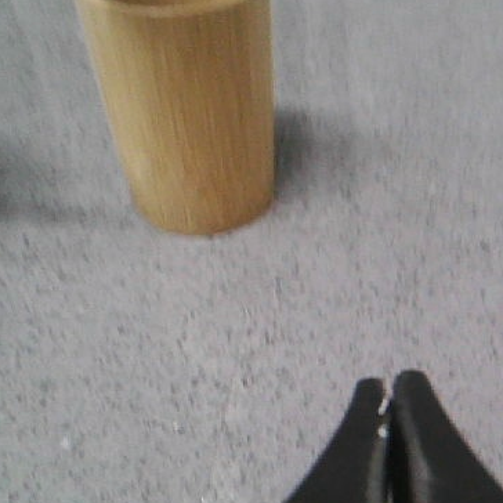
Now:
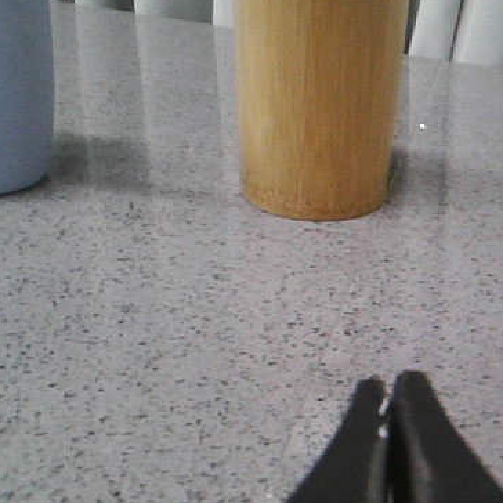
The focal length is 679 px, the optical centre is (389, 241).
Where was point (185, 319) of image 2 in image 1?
[99, 390]
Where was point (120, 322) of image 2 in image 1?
[42, 403]
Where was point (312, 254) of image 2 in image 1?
[208, 285]
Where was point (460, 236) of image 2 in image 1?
[346, 236]
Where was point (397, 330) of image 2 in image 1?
[288, 372]
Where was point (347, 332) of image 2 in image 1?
[245, 381]
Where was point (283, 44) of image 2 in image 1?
[147, 106]
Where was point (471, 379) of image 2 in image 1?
hidden
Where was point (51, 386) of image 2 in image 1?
out of view
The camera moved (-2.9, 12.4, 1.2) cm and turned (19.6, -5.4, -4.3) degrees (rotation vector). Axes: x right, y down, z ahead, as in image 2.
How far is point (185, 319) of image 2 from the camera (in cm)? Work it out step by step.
Same point in image 1: (99, 390)
Lens distortion: small
Corrected for the turn = (99, 390) rotated by (-19.6, 5.4, 4.3) degrees = (117, 629)
Parallax in y = 629 - 319 = 310 px
Pixels from centre = 629 - 241 = 388 px
Depth = (focal length * move down - pixels from centre * move ahead) / parallax = (679 * 12.4 - 388 * 1.2) / 310 = (8419.6 - 465.6) / 310 = 7954 / 310 = 25.7 cm
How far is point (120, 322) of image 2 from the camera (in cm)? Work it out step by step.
Same point in image 1: (42, 403)
Lens distortion: small
Corrected for the turn = (42, 403) rotated by (-19.6, 5.4, 4.3) degrees = (55, 638)
Parallax in y = 638 - 322 = 316 px
Pixels from centre = 638 - 241 = 397 px
Depth = (focal length * move down - pixels from centre * move ahead) / parallax = (679 * 12.4 - 397 * 1.2) / 316 = (8419.6 - 476.4) / 316 = 7943.2 / 316 = 25.1 cm
